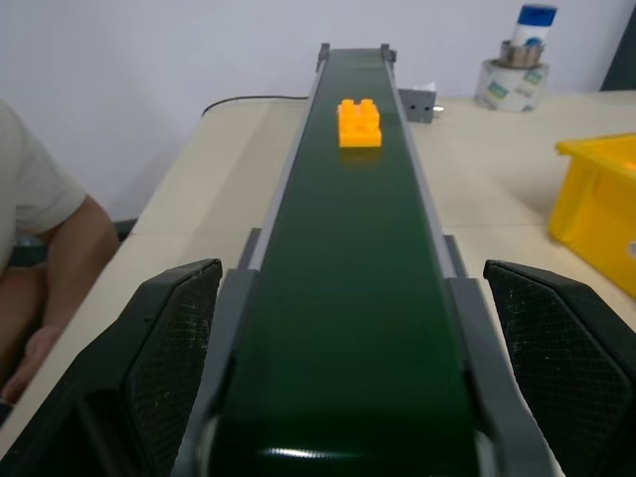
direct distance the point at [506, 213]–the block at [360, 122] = 0.168 meters
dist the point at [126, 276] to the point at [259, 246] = 0.168 meters
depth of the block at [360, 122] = 0.283 meters
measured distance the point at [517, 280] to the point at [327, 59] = 0.568 meters
